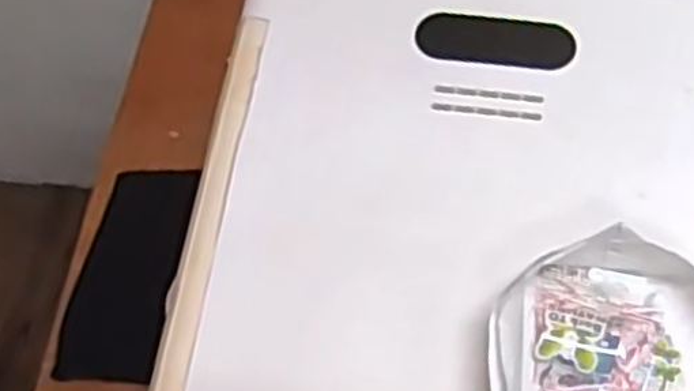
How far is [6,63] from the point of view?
6.272 ft

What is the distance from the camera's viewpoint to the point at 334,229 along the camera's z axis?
0.65m

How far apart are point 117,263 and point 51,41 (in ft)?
3.94

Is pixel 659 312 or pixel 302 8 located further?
pixel 302 8

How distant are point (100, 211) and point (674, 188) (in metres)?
0.53

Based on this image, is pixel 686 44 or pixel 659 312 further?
pixel 686 44

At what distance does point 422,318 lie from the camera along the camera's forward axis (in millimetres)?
601

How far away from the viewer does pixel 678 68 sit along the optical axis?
2.148ft

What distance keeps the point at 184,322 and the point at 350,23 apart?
10.43 inches

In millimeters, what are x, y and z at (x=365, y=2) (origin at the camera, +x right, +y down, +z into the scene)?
(18, -150, 731)

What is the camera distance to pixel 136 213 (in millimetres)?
861

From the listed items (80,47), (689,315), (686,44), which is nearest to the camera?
(689,315)

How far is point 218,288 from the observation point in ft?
2.08

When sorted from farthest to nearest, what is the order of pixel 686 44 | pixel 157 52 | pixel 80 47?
pixel 80 47 > pixel 157 52 > pixel 686 44

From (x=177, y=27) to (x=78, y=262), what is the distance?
25.2 cm

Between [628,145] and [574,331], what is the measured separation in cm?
15.8

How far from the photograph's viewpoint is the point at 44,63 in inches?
76.42

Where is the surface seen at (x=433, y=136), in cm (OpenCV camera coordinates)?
(6.6, -4.3, 66.8)

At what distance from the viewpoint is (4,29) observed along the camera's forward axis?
1.89 meters

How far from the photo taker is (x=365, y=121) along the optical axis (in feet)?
2.23

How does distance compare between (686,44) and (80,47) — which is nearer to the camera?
(686,44)

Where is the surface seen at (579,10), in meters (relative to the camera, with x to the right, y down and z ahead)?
(0.182, -0.144, 0.693)

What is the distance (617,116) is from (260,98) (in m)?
0.27
